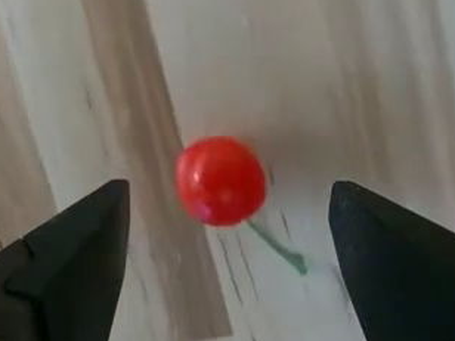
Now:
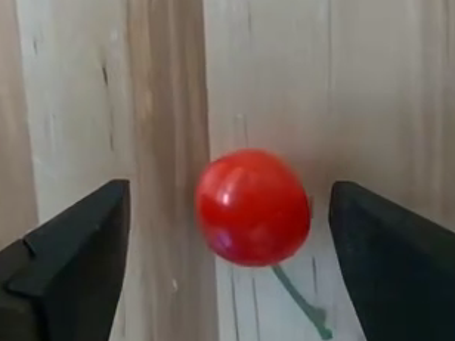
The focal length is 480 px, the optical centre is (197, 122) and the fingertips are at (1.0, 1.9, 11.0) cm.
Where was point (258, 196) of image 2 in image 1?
[223, 170]
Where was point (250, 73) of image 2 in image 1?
[200, 76]
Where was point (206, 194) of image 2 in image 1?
[183, 177]
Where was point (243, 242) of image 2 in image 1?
[218, 209]
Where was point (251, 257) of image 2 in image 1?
[228, 219]
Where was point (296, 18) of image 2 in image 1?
[225, 25]
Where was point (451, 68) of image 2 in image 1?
[357, 44]
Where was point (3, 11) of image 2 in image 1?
[2, 69]
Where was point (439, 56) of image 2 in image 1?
[346, 36]
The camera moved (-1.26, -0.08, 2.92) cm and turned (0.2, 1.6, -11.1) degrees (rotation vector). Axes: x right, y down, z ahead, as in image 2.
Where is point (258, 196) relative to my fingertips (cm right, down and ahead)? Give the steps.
Same point in image 1: (223, 170)
Lens distortion: small
Without the rotation = (223, 170) rotated by (-0.2, -1.6, 11.1) degrees = (200, 174)
Parallax in x = 200 - 258 = -58 px
Pixels from centre = 200 - 197 = 3 px
Depth = (focal length * move right - pixels from centre * move ahead) / parallax = (480 * (-1.26) - 3 * 2.92) / (-58) = (-604.8 - 8.76) / (-58) = -613.56 / (-58) = 10.6 cm
Right of the camera = (x - centre x) * depth / focal length = (258 - 197) * 10.6 / 480 = 1.3 cm
Down from the camera = (y - centre y) * depth / focal length = (196 - 122) * 10.6 / 480 = 1.6 cm
Offset = (right, down, depth) - fingertips = (1.3, 1.6, 10.6) - (1.0, 1.9, 11.0) = (0.3, -0.3, -0.4) cm
Between the fingers? yes
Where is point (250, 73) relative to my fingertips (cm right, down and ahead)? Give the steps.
Same point in image 1: (200, 76)
Lens distortion: small
Without the rotation = (200, 76) rotated by (-0.2, -1.6, 11.1) degrees = (195, 78)
Parallax in x = 195 - 250 = -55 px
Pixels from centre = 195 - 197 = -2 px
Depth = (focal length * move right - pixels from centre * move ahead) / parallax = (480 * (-1.26) - (-2) * 2.92) / (-55) = (-604.8 - (-5.84)) / (-55) = -598.96 / (-55) = 10.9 cm
Right of the camera = (x - centre x) * depth / focal length = (250 - 197) * 10.9 / 480 = 1.2 cm
Down from the camera = (y - centre y) * depth / focal length = (73 - 122) * 10.9 / 480 = -1.1 cm
Offset = (right, down, depth) - fingertips = (1.2, -1.1, 10.9) - (1.0, 1.9, 11.0) = (0.2, -3.0, -0.1) cm
Between the fingers? no
